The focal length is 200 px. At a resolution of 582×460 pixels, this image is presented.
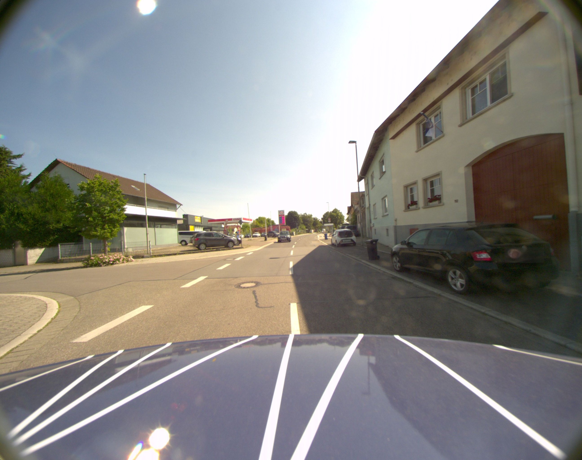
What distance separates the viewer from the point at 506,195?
6.39 metres

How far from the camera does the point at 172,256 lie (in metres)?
16.5

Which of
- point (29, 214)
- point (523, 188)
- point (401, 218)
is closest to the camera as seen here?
point (523, 188)

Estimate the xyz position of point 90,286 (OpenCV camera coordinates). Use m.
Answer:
(-7.28, 1.96, 7.36)

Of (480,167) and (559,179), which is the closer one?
(559,179)

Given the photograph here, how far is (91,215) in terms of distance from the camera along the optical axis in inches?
504

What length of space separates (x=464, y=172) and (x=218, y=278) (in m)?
9.89

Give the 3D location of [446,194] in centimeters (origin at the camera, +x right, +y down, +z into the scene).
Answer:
(626, -153, 826)

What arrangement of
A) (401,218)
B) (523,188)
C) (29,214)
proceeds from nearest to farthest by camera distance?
(523,188), (401,218), (29,214)

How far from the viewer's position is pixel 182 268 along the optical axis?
34.2 feet

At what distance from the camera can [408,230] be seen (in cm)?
1075

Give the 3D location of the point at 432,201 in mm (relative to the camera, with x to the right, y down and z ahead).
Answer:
(6421, -1395, 9356)

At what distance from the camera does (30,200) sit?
55.6 ft

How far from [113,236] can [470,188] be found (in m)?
19.2

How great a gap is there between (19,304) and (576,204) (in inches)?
555

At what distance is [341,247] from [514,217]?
12.1 m

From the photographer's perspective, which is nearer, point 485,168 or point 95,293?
point 95,293

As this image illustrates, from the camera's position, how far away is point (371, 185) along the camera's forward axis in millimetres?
19502

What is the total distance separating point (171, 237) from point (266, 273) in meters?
23.1

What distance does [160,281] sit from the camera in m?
7.75

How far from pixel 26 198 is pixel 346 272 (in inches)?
1009

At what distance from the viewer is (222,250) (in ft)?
61.9

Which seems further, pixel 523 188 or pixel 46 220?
pixel 46 220
